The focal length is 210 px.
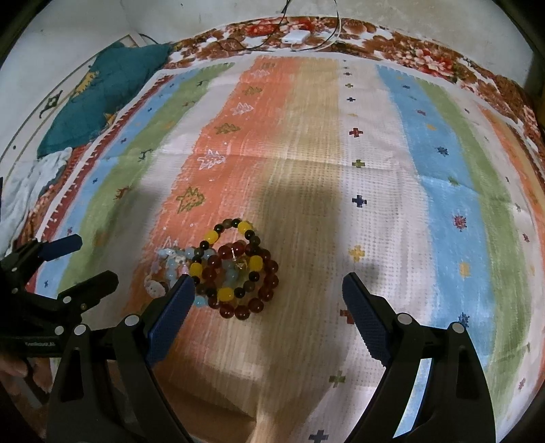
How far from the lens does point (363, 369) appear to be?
130 millimetres

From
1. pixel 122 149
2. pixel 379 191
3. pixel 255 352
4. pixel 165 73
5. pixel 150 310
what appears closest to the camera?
pixel 150 310

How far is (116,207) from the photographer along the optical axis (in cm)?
25.6

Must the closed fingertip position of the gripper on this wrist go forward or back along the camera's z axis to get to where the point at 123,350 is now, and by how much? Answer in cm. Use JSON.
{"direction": "back", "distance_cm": 8.0}

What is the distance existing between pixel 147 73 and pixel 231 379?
2.871 feet

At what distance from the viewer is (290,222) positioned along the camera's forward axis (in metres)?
0.210

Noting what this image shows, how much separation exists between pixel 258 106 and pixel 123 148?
291mm

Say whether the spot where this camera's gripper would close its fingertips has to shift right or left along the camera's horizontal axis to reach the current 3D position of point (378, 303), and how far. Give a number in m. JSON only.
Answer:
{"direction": "right", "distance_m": 0.047}

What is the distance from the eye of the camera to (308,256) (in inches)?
7.51

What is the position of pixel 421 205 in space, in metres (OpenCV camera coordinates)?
(0.170, -0.020, 0.194)

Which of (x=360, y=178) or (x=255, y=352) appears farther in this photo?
(x=360, y=178)

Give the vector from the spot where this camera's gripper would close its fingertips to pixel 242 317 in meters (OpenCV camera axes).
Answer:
(-0.026, 0.044, 0.036)

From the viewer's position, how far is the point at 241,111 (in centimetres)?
32.0

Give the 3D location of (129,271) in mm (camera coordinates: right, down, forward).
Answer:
(-168, 57, 203)

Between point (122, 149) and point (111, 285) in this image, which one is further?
point (122, 149)

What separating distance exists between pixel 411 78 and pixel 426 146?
31.4 centimetres

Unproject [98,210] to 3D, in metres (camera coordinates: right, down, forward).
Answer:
(-0.291, -0.021, 0.262)

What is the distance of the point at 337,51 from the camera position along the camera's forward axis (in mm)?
431

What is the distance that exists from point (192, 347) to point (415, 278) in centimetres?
22.0

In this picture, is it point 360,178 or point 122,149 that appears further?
point 122,149

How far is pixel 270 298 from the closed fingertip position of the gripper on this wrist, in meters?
0.053

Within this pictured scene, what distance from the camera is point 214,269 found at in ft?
0.601

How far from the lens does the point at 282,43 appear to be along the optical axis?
1.635 ft

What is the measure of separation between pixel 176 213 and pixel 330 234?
0.176 m

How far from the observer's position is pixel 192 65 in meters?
0.523

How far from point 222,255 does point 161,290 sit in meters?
0.075

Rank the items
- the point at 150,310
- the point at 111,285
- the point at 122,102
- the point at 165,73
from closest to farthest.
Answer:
the point at 150,310 → the point at 111,285 → the point at 122,102 → the point at 165,73
